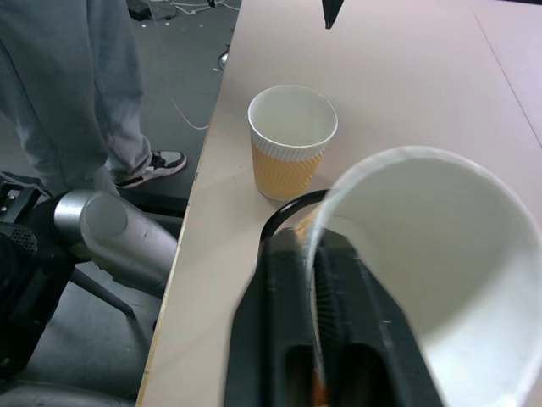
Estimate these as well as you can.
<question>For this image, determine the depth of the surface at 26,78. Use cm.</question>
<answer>About 61.6 cm</answer>
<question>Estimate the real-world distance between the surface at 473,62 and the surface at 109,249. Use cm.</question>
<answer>About 57.8 cm</answer>
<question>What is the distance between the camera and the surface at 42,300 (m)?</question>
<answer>About 0.349 m</answer>
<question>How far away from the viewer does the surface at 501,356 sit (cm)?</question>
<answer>About 8.9 cm</answer>
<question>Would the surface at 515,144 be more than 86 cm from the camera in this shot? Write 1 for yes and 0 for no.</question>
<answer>0</answer>
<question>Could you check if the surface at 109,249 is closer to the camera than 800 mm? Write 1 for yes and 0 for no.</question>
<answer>1</answer>
